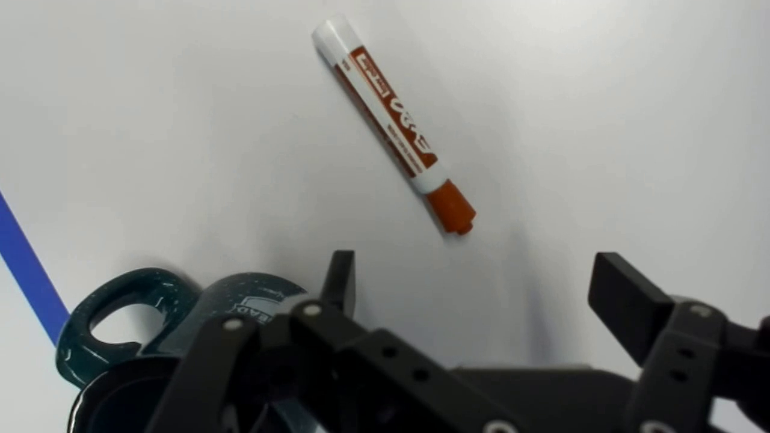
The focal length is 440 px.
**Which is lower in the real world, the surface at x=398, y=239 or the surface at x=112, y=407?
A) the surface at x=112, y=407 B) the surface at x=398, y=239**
B

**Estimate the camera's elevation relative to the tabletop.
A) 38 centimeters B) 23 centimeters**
B

